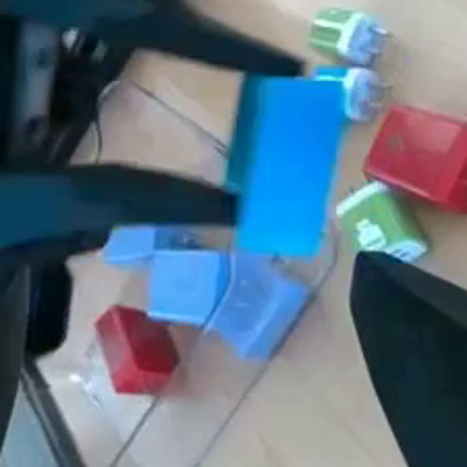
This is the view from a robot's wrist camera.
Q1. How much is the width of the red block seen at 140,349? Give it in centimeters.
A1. 4.8cm

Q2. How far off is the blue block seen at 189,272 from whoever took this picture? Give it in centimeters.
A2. 42.2cm

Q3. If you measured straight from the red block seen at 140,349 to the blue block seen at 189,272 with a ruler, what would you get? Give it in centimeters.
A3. 8.3cm

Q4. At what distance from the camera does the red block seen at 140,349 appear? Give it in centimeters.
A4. 46.9cm

